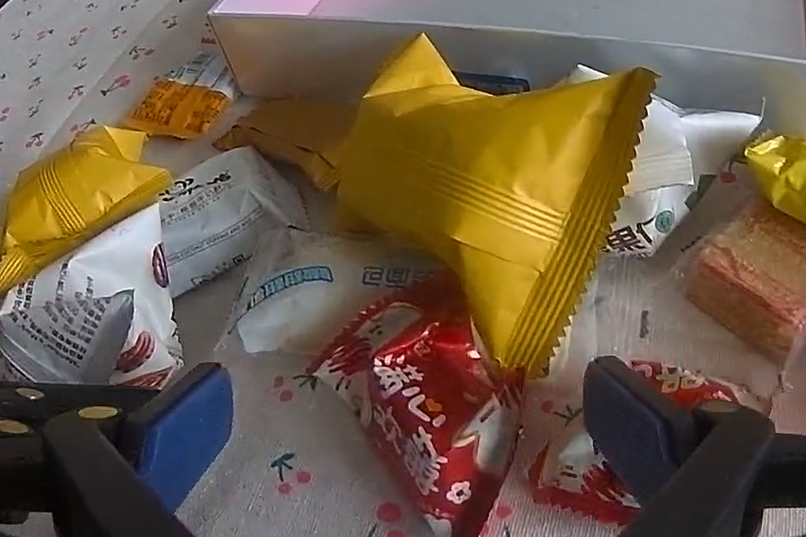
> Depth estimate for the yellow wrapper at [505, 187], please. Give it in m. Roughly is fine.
0.16 m
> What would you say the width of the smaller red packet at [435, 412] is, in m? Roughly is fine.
0.04 m
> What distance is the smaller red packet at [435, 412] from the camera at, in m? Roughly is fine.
0.17 m
